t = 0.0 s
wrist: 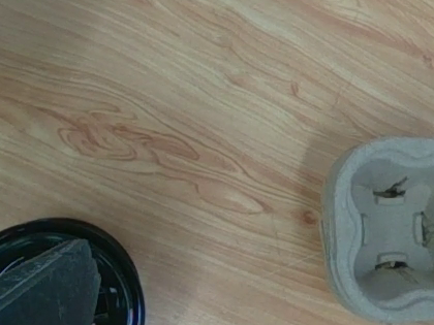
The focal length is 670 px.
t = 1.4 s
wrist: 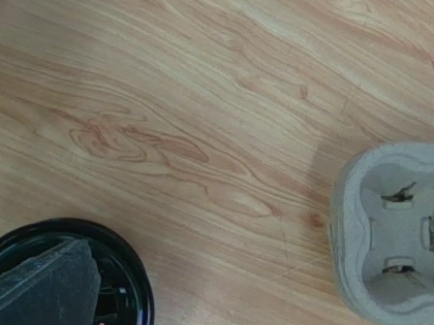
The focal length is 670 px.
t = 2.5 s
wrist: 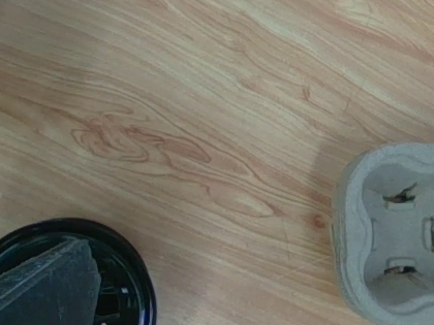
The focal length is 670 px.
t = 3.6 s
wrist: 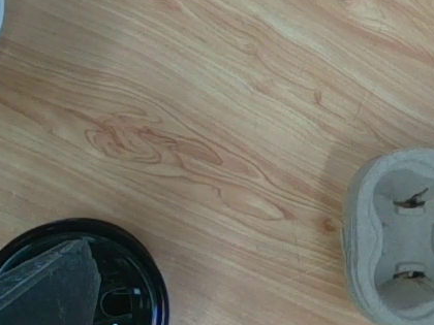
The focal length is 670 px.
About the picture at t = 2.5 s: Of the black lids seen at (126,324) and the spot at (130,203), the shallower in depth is the black lids seen at (126,324).
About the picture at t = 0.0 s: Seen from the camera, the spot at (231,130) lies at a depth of 420mm.
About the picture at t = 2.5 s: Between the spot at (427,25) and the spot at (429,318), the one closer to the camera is the spot at (429,318).
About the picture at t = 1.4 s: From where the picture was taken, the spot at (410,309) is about 364mm away.
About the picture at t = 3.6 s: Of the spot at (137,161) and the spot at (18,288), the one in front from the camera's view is the spot at (18,288).
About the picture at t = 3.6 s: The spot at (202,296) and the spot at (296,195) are 87mm apart.
